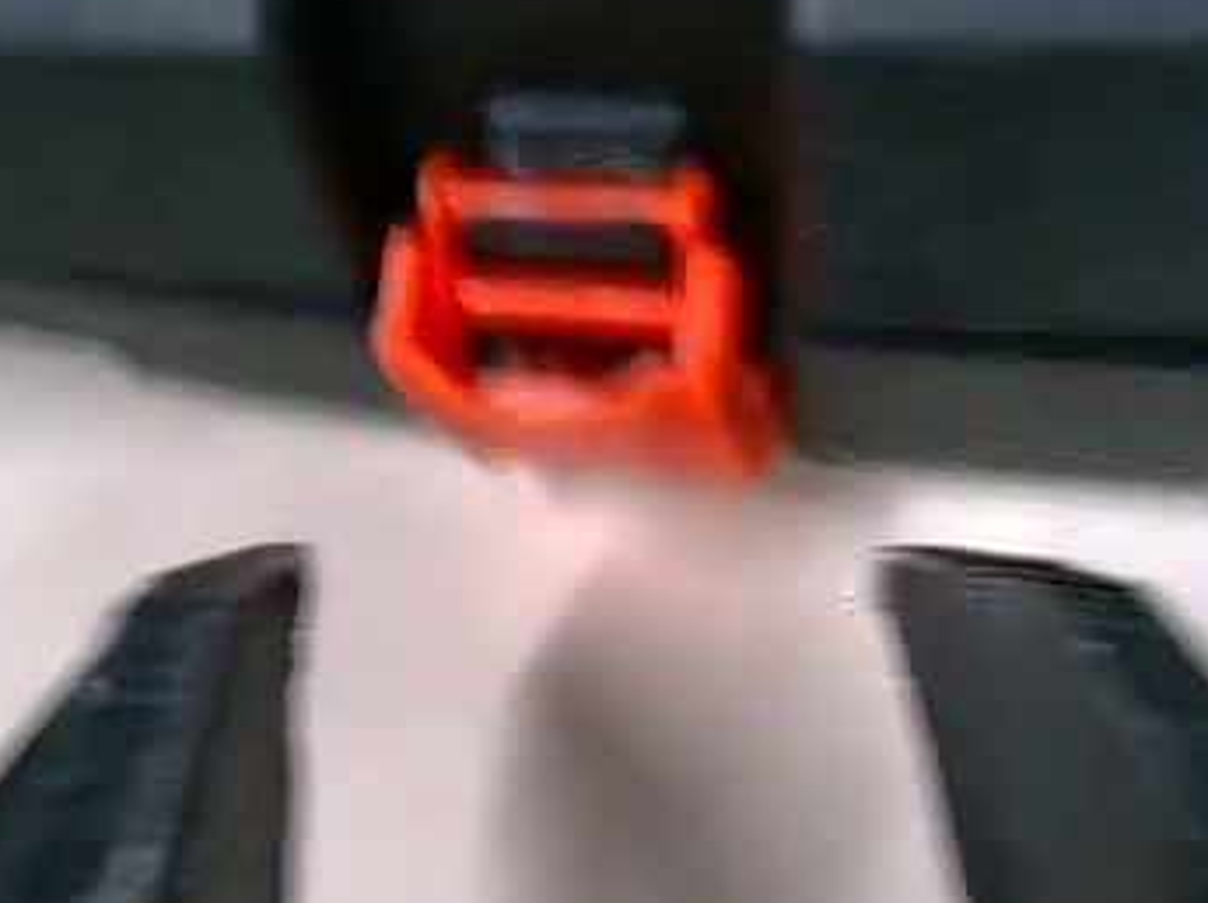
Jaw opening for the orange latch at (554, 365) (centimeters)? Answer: 3.1 centimeters wide.
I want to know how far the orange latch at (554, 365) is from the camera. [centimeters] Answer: It's 12.0 centimeters away.
